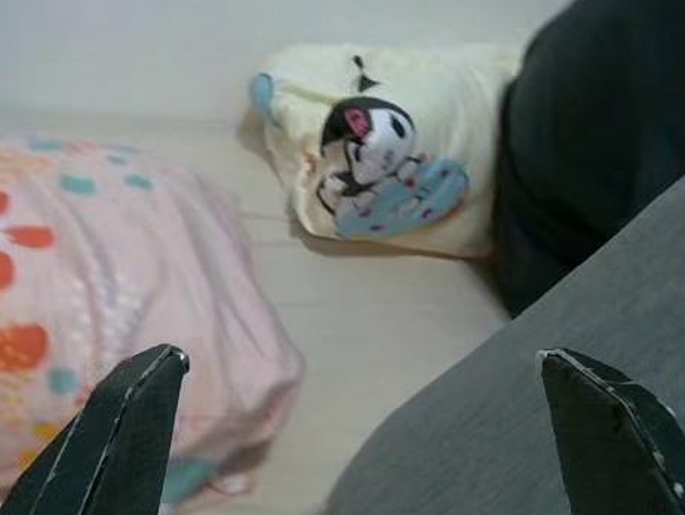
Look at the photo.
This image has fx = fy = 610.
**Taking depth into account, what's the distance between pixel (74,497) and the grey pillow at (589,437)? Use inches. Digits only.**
2.9

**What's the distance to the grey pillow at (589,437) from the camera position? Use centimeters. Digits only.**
9.4

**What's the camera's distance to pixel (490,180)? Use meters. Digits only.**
0.757

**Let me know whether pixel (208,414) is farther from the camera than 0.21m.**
Yep

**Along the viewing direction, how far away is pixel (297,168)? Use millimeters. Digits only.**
789

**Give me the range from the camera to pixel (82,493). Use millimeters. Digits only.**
68

